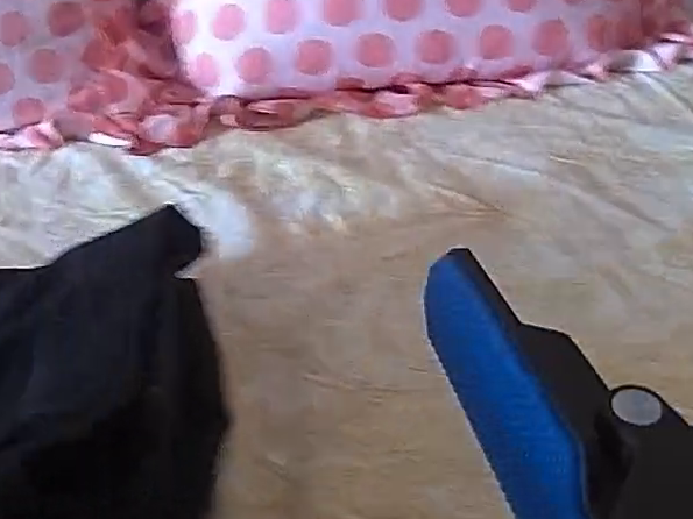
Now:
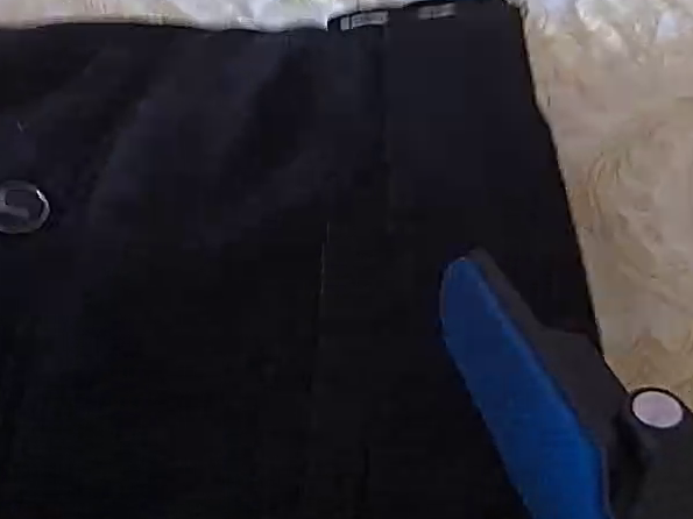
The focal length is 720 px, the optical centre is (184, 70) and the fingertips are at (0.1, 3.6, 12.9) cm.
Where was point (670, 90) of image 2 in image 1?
[379, 255]
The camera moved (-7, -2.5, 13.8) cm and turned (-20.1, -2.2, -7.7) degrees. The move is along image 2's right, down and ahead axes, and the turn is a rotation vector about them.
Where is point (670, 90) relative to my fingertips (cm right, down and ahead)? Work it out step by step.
In image 1: (379, 255)
Lens distortion: too large to triangulate
Depth by eye ≈ 21.8 cm
Right of the camera ≈ 17.6 cm
Down from the camera ≈ 0.7 cm
From the fingertips = (right, down, depth) − fingertips = (17.6, 0.7, 21.8) − (0.1, 3.6, 12.9) = (17.5, -2.9, 8.9) cm
Is that point where the fingertips would close? no
